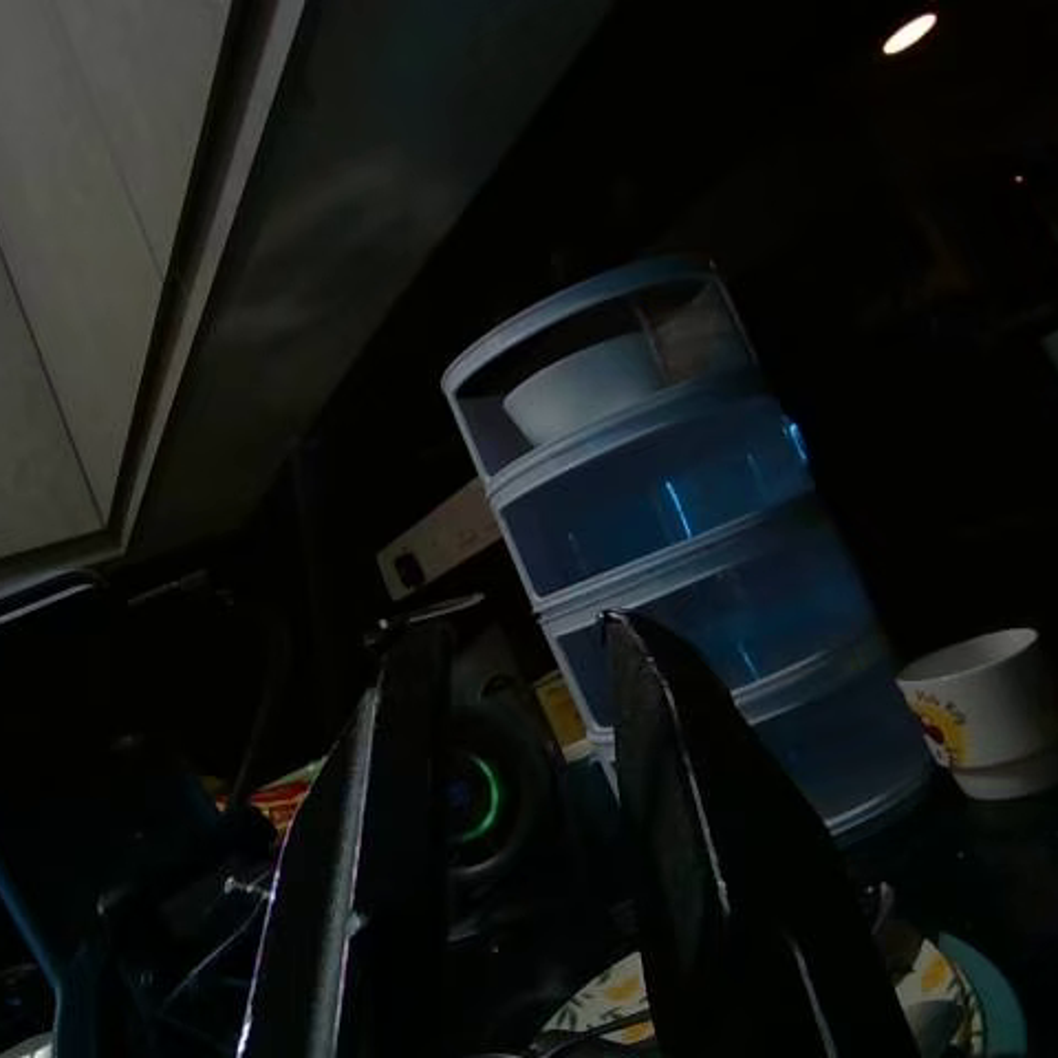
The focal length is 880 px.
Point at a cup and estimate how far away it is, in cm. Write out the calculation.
Position in the image: (984, 704)
Edge pixels: (962, 641), (1015, 798)
Span in pixels = sqrt((1015 - 962)^2 + (798 - 641)^2) = 166 px
Physical span ≈ 9.8 cm
Depth = focal length * physical span / span in pixels = 880 * 9.8 / 166 = 52.0 cm
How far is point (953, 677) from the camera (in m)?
0.510
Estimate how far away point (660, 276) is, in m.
0.591
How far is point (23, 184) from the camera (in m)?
1.047
